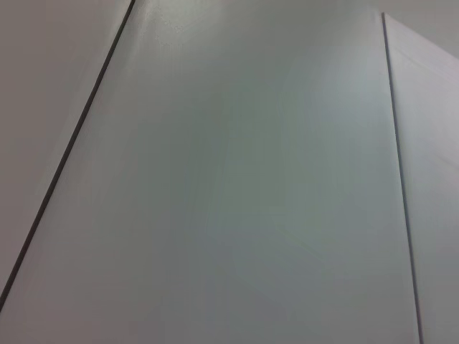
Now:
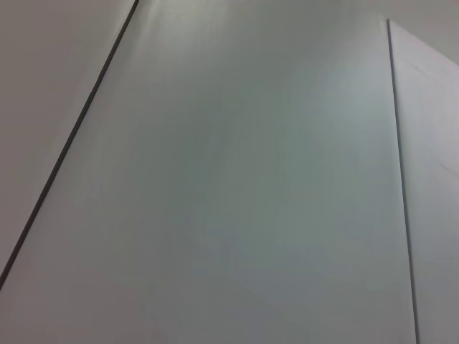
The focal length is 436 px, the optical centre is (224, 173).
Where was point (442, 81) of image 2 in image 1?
[438, 74]
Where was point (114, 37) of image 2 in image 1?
[111, 39]
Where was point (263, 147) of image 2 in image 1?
[262, 145]
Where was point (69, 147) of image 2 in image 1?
[70, 151]
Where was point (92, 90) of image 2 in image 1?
[91, 93]
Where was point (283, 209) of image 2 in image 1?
[283, 206]
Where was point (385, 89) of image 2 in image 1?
[382, 84]
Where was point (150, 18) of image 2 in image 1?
[147, 19]
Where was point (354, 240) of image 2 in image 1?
[354, 235]
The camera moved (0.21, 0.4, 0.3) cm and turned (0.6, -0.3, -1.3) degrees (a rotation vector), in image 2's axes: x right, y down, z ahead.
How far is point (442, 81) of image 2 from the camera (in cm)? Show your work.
Same point in image 1: (438, 74)
Lens distortion: small
With the camera's turn undone = (438, 74) rotated by (-0.6, 0.3, 1.3) degrees = (442, 83)
Parallax in y = 83 - 81 = 2 px, too small to triangulate
Estimated depth ≈ 73.3 cm
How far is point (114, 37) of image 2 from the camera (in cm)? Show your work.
Same point in image 1: (111, 39)
Lens distortion: small
With the camera's turn undone = (111, 39) rotated by (-0.6, 0.3, 1.3) degrees = (117, 42)
Parallax in y = 42 - 37 = 5 px, too small to triangulate
Estimated depth ≈ 45.4 cm
